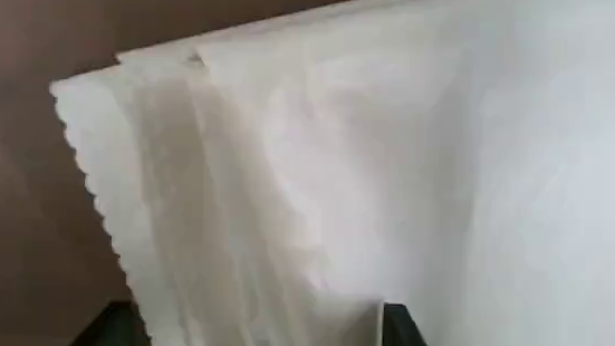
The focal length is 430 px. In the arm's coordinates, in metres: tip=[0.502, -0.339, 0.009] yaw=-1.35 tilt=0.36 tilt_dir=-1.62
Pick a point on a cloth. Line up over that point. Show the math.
Cloth: at (423, 147)
Where the gripper would land: (260, 310)
Error right in the picture ≈ 0.057 m
Error up in the picture ≈ 0.058 m
Picture right, in the arm's axes = (cos(yaw), sin(yaw)) = (cos(-1.35), sin(-1.35)) = (0.219, -0.976)
Picture up, in the arm's axes = (-sin(yaw), cos(yaw)) = (0.976, 0.219)
Move = error right * picture right + error up * picture up = 0.057 * (0.219, -0.976) + 0.058 * (0.976, 0.219) = (0.069, -0.043) m
Target = tip + move = (0.502, -0.339) + (0.069, -0.043) = (0.571, -0.382) m
Distance to move = sqrt(0.069^2 + (-0.043)^2) = 0.081 m
Lined up to begin with (within 0.02 m)? 0.081 >= 0.02, so no
